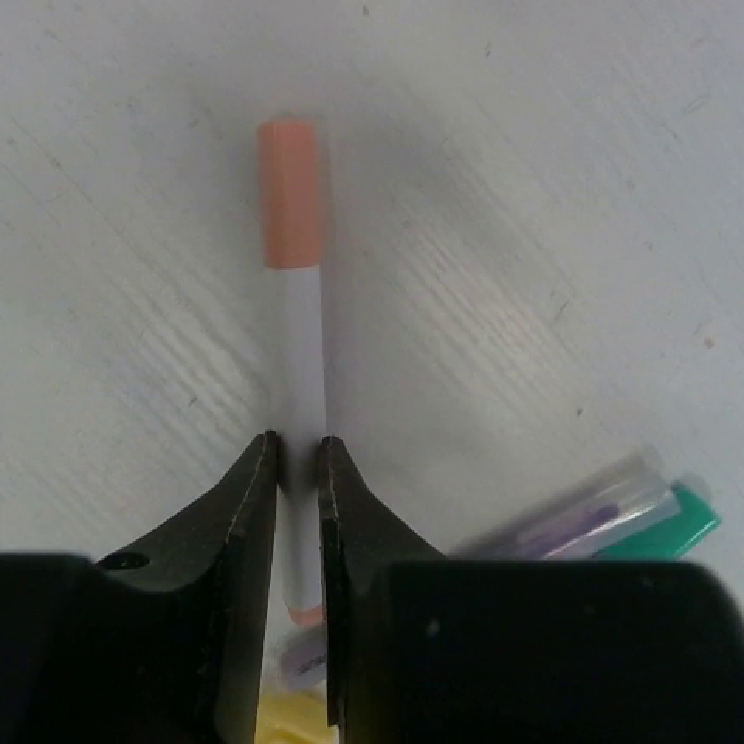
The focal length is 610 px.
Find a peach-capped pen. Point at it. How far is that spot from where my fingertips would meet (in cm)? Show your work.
Where the fingertips would meet: at (300, 449), depth ≈ 14.9 cm
Peach-capped pen: at (289, 148), depth ≈ 13.1 cm
Forward = object depth - fingertip depth = 13.1 - 14.9 = -1.8 cm
Right of the fingertips ≈ -0.2 cm
Down from the fingertips ≈ -6.7 cm
Straight-line distance = √(forward² + right² + down²) = √((-1.8)² + (-0.2)² + (-6.7)²) = 6.9 cm
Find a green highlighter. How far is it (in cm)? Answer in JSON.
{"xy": [678, 533], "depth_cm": 15.4}
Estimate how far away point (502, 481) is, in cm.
15.9
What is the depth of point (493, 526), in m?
0.163
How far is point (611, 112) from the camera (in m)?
0.133
